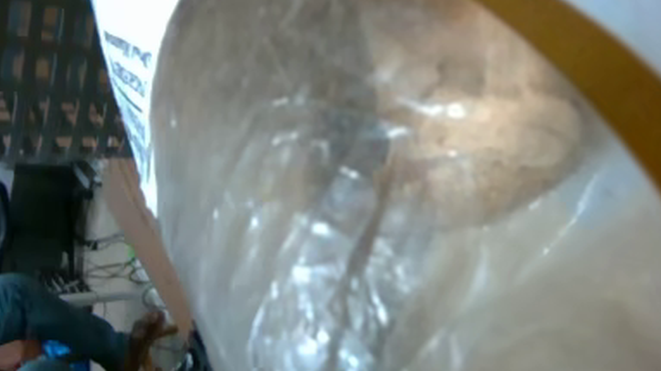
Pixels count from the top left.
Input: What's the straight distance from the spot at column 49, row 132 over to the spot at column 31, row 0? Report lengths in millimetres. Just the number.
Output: 109
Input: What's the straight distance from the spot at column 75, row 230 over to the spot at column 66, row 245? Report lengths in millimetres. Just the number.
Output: 141
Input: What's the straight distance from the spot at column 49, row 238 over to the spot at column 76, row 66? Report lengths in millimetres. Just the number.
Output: 3636
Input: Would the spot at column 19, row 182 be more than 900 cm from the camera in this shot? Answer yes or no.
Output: no
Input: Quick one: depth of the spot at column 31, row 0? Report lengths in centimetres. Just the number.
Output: 42.7
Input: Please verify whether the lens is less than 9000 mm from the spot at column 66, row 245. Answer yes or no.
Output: yes
